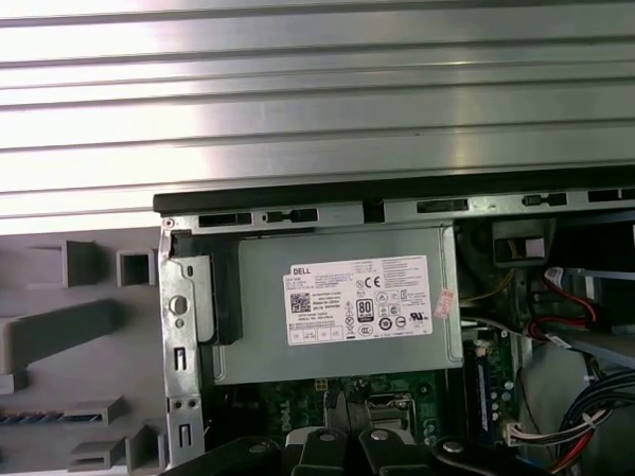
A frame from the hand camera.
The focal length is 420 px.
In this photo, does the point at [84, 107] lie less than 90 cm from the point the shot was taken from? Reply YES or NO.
YES.
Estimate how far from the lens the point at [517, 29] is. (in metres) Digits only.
0.394
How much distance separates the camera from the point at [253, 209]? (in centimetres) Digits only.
21.4
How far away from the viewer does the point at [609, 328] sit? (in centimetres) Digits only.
28.8
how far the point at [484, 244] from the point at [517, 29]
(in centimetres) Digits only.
20.7
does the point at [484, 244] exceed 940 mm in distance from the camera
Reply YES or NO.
NO.
